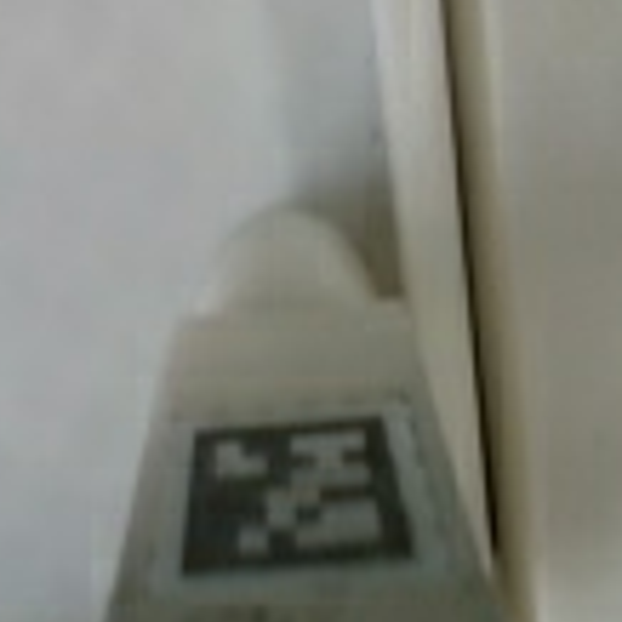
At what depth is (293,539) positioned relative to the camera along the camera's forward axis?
7.9 centimetres

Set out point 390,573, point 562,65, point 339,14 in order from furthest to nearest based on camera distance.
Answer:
point 339,14, point 562,65, point 390,573

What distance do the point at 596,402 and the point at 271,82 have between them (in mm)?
53

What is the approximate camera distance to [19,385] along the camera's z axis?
141mm

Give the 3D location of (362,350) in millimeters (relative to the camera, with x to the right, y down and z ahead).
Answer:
(6, 3, 107)

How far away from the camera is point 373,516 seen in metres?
0.08

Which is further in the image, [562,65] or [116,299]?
[116,299]

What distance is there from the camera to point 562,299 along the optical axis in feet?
0.38

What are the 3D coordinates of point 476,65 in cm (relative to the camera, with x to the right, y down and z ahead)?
(2.1, -1.7, 11.4)

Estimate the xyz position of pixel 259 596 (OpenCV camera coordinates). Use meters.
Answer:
(-0.004, 0.013, 0.074)

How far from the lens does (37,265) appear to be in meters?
0.14

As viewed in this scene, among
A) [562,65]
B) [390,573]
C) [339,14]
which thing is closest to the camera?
[390,573]

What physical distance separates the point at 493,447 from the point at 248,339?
3.9 cm

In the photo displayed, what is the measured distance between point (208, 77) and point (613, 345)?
0.201ft

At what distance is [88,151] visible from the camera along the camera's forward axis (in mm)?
136

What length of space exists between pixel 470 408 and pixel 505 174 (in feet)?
0.06

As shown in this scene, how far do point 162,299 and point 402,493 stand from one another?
65 mm

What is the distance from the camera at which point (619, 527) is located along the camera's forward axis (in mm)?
122

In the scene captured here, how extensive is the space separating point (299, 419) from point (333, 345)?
0.01 meters

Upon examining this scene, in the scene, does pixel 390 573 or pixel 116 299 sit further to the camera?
pixel 116 299

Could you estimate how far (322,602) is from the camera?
73 mm

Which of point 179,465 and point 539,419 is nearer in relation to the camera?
point 179,465

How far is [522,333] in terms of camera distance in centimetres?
11.8
